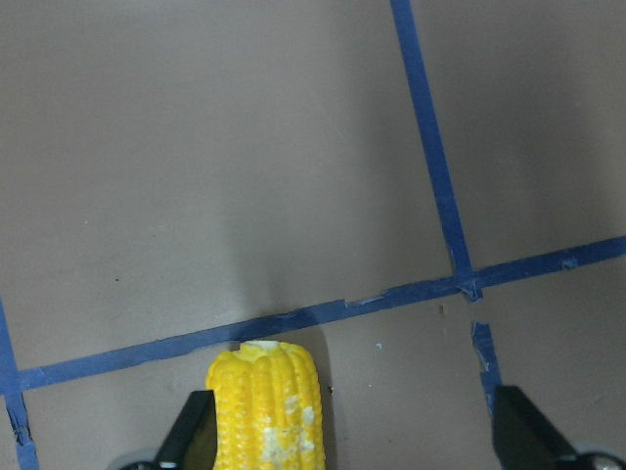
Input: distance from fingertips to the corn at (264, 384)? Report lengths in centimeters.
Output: 4.5 cm
